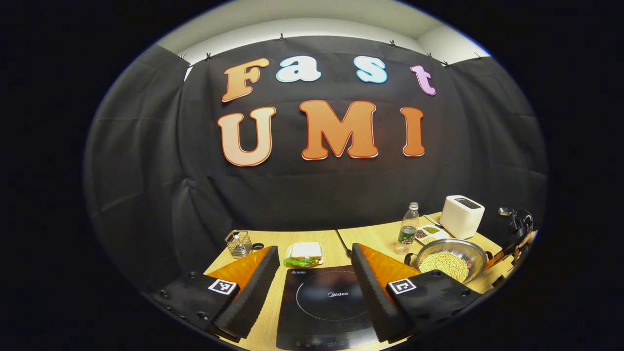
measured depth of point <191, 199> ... 26.7 in.
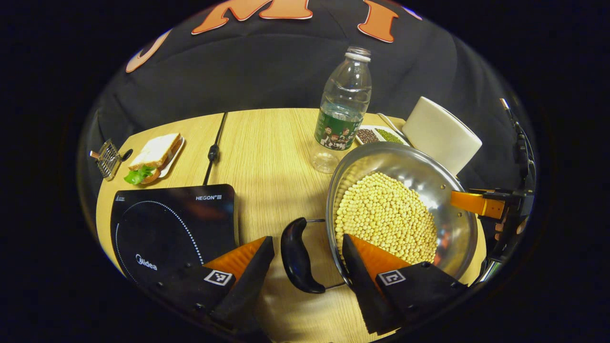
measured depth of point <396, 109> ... 23.1 in.
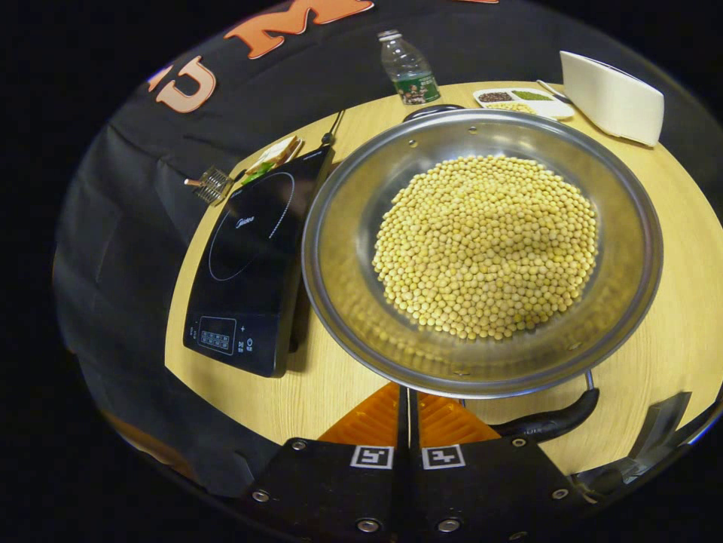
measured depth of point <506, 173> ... 7.1 in.
